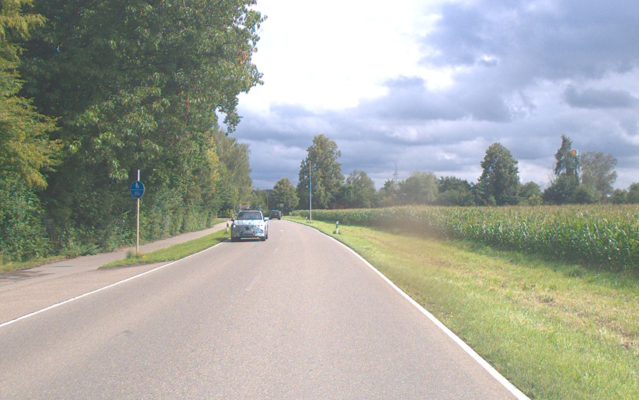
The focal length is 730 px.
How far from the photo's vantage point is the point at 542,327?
10.2 metres

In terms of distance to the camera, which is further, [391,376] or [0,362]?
[0,362]

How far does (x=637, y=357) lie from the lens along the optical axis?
844 centimetres

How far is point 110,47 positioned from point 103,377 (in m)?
22.0

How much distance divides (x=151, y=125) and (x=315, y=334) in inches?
799

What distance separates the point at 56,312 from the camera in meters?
11.6

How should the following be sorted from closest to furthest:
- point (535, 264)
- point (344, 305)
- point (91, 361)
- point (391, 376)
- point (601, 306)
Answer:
point (391, 376), point (91, 361), point (344, 305), point (601, 306), point (535, 264)

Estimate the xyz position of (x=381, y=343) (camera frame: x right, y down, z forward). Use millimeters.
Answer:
(754, 1640, 8723)

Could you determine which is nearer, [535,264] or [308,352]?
[308,352]

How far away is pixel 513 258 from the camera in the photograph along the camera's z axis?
26973mm

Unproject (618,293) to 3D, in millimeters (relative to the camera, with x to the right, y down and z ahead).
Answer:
(6513, 1940, 15670)

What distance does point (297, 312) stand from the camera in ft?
36.7

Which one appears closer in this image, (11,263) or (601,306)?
(601,306)

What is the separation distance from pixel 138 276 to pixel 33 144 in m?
5.00

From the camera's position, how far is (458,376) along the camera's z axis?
692 centimetres

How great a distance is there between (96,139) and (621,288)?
21862 mm

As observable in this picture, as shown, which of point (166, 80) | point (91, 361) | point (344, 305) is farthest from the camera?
point (166, 80)

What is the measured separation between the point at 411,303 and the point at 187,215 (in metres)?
54.0

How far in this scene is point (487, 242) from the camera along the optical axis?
3539 cm

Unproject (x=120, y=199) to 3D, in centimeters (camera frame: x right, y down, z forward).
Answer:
(-993, 0, 3637)

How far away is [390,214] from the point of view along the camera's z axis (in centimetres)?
6812

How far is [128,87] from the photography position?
98.5ft

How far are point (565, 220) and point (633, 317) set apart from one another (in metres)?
14.1
